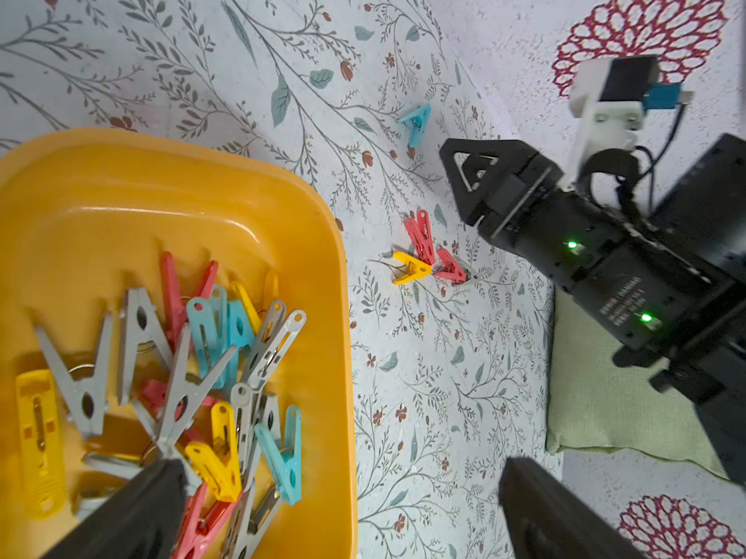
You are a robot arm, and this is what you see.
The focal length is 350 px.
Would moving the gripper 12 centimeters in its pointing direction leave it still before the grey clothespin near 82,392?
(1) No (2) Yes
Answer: (1)
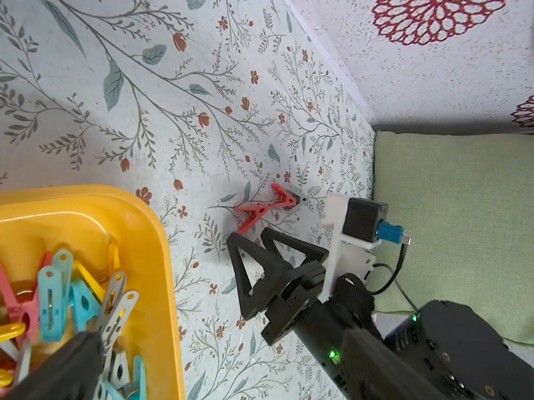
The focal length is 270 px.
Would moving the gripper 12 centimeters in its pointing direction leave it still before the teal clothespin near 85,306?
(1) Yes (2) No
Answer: (2)
